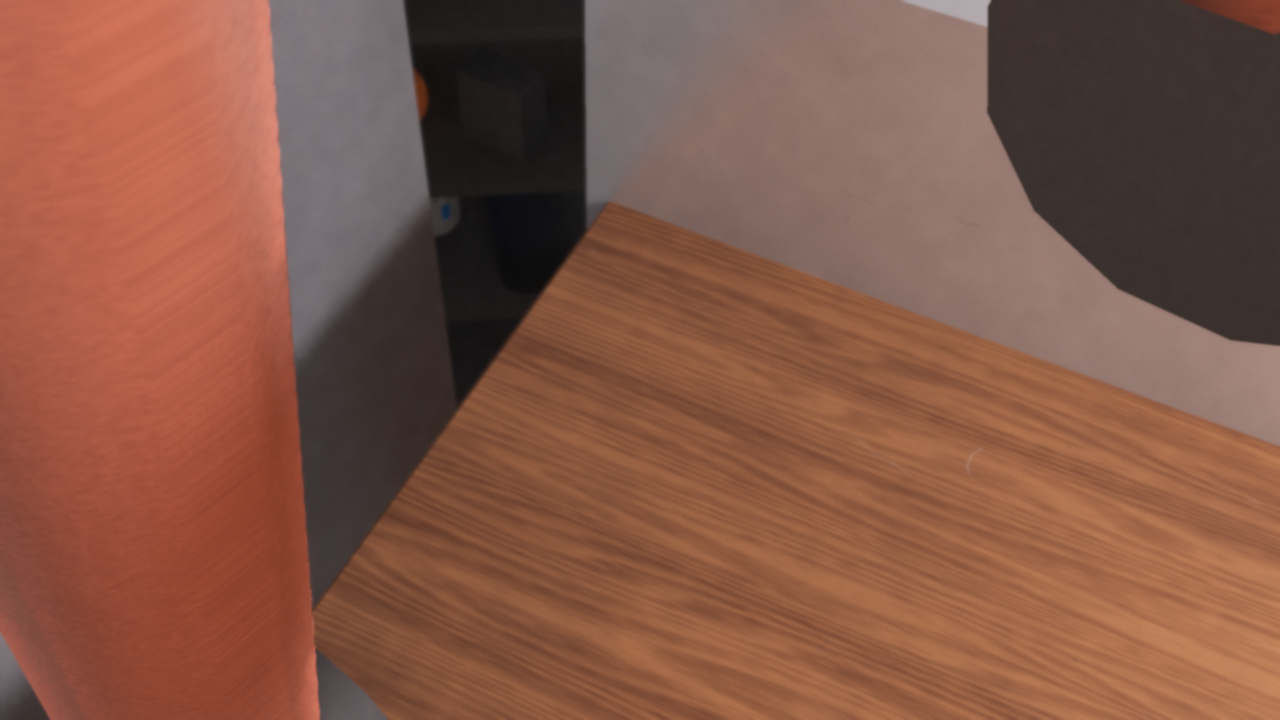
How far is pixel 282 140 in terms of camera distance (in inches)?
22.17

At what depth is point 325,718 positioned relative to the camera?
0.33 meters

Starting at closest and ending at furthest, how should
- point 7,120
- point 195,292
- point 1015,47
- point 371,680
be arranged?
1. point 7,120
2. point 195,292
3. point 1015,47
4. point 371,680

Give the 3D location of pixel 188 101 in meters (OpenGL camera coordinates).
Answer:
(-0.038, 0.022, -0.116)

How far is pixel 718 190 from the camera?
0.58 meters

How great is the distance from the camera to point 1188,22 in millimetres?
144

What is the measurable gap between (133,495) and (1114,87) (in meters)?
0.12

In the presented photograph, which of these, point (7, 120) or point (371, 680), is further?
point (371, 680)

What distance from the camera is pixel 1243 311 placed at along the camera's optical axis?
16.4cm

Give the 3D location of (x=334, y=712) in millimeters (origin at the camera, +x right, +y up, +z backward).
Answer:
(-74, -85, -331)

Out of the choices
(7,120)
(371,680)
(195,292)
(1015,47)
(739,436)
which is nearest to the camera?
(7,120)

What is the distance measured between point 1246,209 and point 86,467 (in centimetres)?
13.1

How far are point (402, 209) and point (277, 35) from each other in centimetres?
15.9

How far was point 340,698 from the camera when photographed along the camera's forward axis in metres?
0.33

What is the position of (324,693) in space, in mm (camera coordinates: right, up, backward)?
(-76, -80, -332)

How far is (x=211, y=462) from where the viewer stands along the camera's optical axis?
0.16m

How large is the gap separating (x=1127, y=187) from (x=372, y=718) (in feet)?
0.79

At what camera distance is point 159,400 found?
0.14 meters

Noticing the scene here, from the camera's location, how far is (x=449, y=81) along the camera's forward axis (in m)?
1.42

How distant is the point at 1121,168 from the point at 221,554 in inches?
4.85

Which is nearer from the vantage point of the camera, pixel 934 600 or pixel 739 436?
pixel 934 600
